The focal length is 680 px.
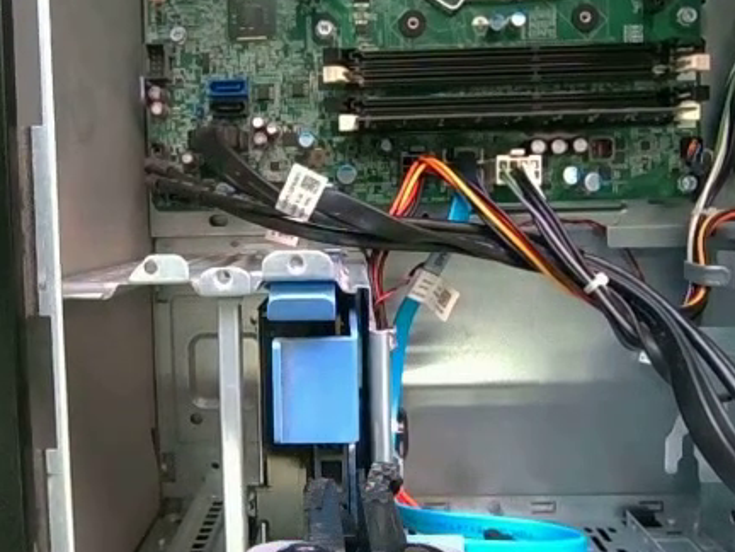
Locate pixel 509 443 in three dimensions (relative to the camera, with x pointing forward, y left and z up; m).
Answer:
(0.331, -0.067, -0.080)

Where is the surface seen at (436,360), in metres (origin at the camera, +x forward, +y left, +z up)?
(0.327, -0.032, -0.040)

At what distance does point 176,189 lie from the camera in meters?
0.26

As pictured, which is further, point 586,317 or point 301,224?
point 586,317

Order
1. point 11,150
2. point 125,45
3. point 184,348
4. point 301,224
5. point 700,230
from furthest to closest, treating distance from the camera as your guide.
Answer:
point 184,348 > point 700,230 > point 125,45 > point 301,224 > point 11,150

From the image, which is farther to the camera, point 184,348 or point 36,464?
point 184,348

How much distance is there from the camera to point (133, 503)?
0.874 ft

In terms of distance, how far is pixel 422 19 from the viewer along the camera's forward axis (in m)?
0.29

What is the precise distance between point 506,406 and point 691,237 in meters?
0.11

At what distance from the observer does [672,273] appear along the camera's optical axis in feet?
1.04

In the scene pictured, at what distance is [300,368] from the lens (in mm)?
165

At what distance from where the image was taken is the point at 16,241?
0.474 ft

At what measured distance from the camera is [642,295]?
251mm

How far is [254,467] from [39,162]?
0.302 feet

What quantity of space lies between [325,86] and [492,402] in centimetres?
16.7

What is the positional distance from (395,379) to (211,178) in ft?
0.38

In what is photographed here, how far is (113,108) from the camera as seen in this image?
0.25 meters

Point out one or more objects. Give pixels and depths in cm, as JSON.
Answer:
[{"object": "disk", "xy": [317, 380], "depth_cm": 16.6}]
